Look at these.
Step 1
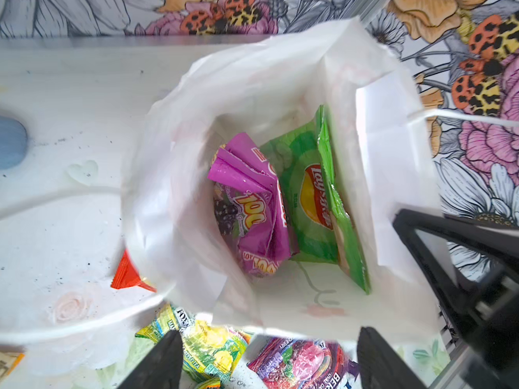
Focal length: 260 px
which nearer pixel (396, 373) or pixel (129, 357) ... pixel (396, 373)
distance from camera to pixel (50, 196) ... 13.2 in
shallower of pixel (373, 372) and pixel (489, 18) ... pixel (373, 372)
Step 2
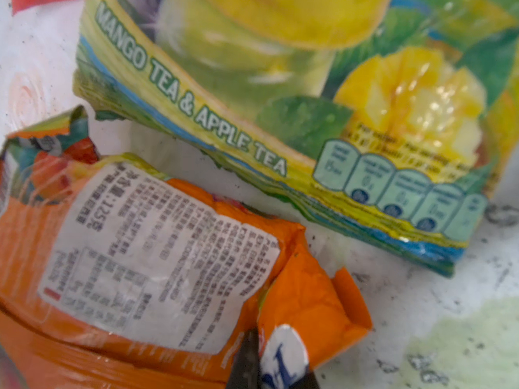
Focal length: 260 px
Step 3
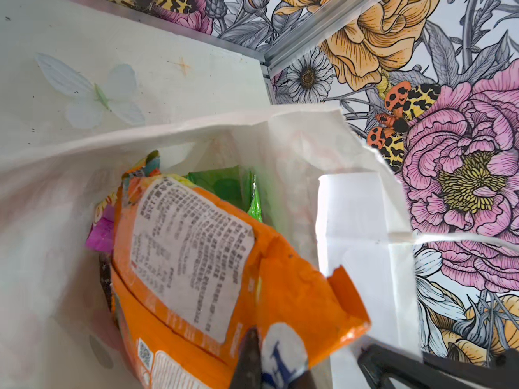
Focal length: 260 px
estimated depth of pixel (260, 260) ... 3.6 in
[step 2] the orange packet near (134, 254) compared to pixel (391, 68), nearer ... pixel (391, 68)
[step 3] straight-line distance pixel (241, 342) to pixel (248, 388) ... 0.8 in
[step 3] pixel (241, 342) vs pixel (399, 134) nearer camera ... pixel (241, 342)
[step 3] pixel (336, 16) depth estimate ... 20.5 in
